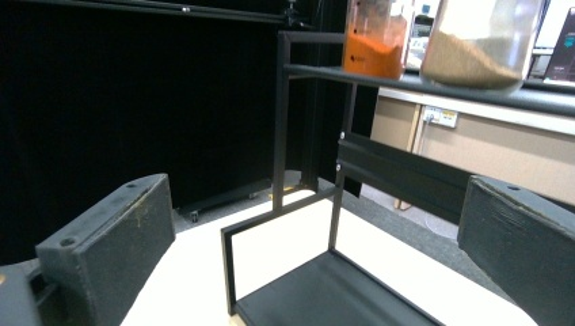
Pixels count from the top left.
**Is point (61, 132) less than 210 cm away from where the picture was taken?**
yes

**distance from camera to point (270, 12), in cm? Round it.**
136 cm

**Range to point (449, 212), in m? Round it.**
0.32 m

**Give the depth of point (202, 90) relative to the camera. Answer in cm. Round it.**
130 cm

